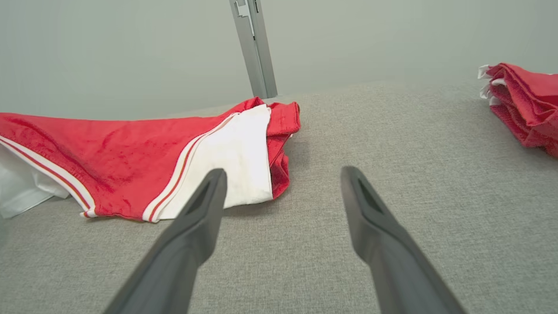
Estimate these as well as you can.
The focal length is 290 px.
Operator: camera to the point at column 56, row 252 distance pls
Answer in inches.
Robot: Approx. 10.5 inches.
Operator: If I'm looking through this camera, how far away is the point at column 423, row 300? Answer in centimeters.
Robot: Approx. 6.2 centimeters.
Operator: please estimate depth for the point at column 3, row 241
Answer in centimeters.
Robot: Approx. 29.6 centimeters.
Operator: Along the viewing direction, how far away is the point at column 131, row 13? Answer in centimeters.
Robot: Approx. 72.2 centimeters.
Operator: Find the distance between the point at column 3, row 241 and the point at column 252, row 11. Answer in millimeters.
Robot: Approx. 670 millimeters.
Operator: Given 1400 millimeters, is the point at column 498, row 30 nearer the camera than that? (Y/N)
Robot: Y.
